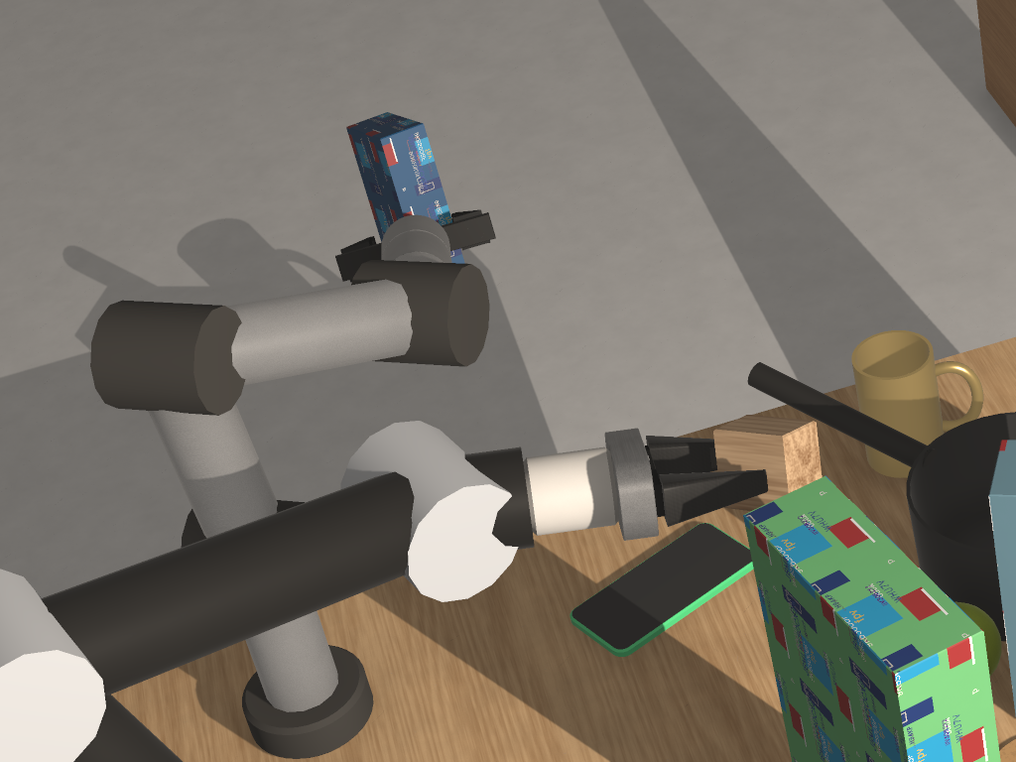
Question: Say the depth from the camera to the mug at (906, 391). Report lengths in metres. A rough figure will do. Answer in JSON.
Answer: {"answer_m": 2.1}

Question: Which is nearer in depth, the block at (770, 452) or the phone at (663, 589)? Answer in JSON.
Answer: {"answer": "block"}

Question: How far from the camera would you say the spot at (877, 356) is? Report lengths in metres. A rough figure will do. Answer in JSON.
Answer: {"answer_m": 2.2}

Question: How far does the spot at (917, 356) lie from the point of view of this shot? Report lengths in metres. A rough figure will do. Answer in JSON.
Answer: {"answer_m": 2.1}

